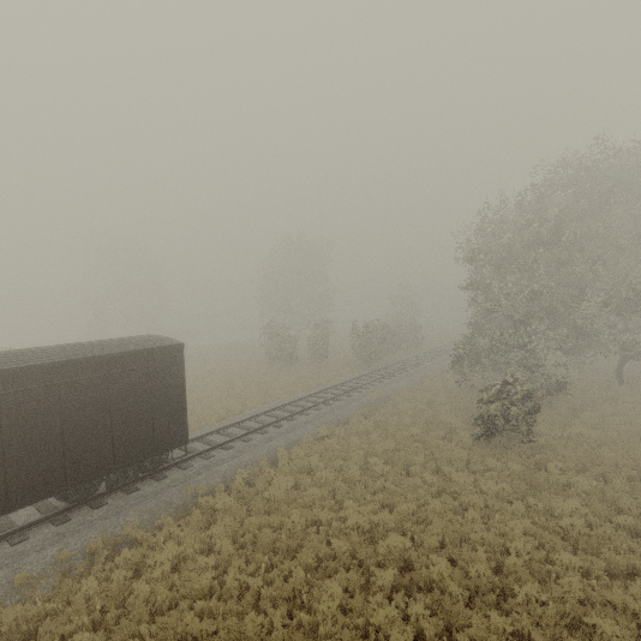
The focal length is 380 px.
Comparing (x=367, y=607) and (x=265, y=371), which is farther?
(x=265, y=371)

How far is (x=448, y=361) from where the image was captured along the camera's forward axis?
1341 inches

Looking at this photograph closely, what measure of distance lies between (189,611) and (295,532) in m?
3.40

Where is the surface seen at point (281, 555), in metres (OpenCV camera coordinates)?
(-1.05, 6.23, 10.38)

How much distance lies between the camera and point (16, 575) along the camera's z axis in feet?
29.9

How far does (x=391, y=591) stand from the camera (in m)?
9.27

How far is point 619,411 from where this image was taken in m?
20.1

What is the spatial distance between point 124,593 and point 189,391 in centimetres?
1899

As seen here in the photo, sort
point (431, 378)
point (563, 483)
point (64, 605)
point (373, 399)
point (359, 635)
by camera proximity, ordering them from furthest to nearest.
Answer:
1. point (431, 378)
2. point (373, 399)
3. point (563, 483)
4. point (64, 605)
5. point (359, 635)

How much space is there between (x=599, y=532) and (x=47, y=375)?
15.2 meters

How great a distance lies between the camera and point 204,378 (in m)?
31.9

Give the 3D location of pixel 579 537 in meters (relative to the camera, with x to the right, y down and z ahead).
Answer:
(6.87, 5.77, 10.53)

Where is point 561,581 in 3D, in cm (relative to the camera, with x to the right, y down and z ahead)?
(540, 586, 891)

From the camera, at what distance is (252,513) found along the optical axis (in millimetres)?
12159

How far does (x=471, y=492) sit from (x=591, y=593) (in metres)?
4.40

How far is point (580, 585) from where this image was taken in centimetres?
853

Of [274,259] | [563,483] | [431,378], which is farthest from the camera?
[274,259]

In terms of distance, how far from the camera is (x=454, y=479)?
13.5 metres

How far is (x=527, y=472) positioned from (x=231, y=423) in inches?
498

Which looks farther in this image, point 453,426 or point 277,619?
point 453,426

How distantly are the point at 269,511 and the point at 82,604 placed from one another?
533 centimetres
